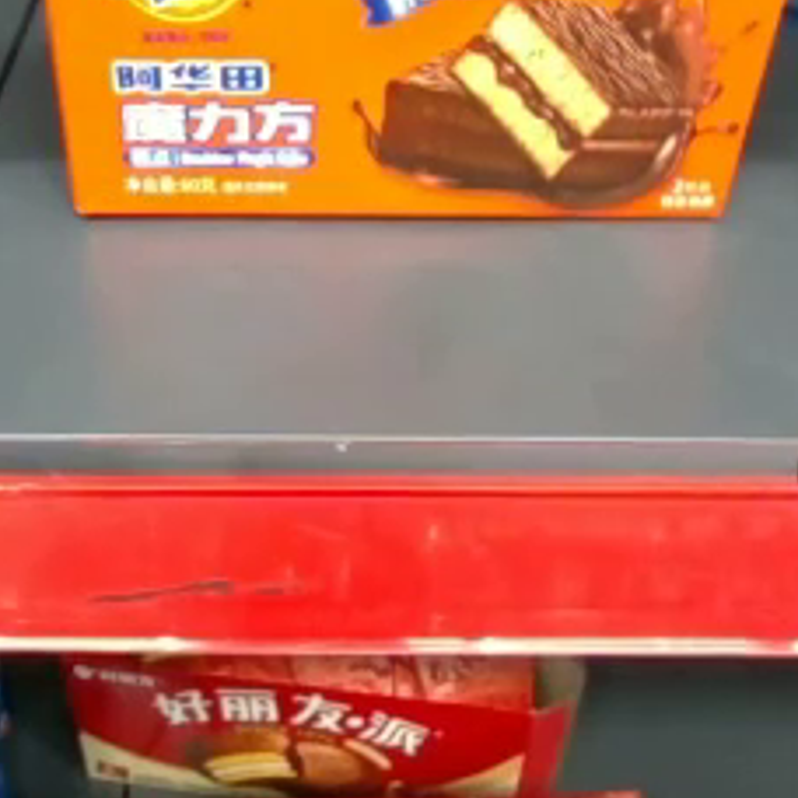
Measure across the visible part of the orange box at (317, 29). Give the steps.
True size ≈ 17.4 cm
Opposite edges: (47, 29), (775, 29)
Apparent size = 775 - 47 = 728 px
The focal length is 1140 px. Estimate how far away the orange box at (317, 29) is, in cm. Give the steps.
Depth = focal length × true size / apparent size = 1140 × 17.4 / 728 = 27.2 cm
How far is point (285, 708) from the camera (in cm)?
57.5
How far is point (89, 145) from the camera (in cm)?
29.3
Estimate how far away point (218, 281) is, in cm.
28.6
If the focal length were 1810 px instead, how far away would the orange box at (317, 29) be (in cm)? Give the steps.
Depth = focal length × true size / apparent size = 1810 × 17.4 / 728 = 43.3 cm
